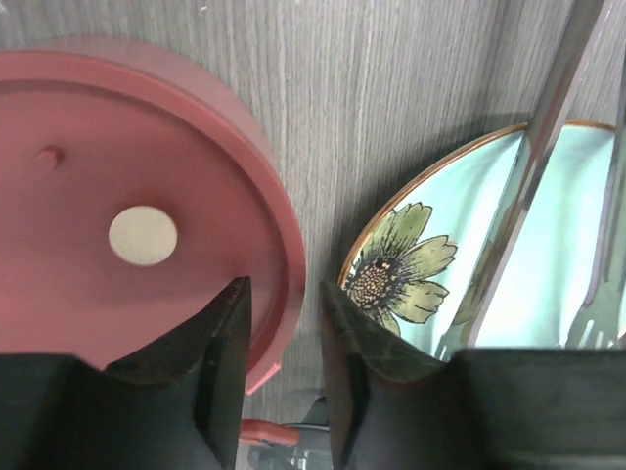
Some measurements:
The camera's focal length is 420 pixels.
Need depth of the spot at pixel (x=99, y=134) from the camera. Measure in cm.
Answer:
About 13.0 cm from the camera.
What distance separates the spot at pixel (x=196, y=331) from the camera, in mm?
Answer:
About 95 mm from the camera.
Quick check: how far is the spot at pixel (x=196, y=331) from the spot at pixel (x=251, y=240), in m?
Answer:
Looks like 0.059 m.
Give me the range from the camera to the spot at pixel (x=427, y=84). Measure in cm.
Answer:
I'd say 19.6 cm.
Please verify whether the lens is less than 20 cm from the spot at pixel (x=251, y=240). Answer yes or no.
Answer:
Yes
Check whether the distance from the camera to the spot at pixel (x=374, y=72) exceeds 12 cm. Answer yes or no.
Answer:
Yes
